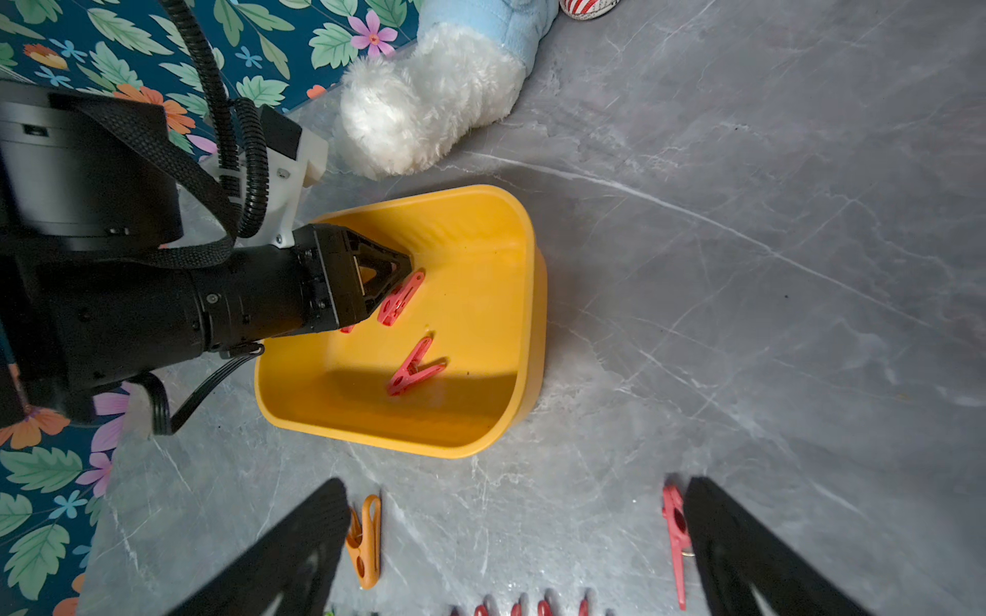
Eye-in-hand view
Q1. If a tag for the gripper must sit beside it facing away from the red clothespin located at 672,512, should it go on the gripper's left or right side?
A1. left

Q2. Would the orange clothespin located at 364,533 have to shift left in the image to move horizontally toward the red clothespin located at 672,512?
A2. no

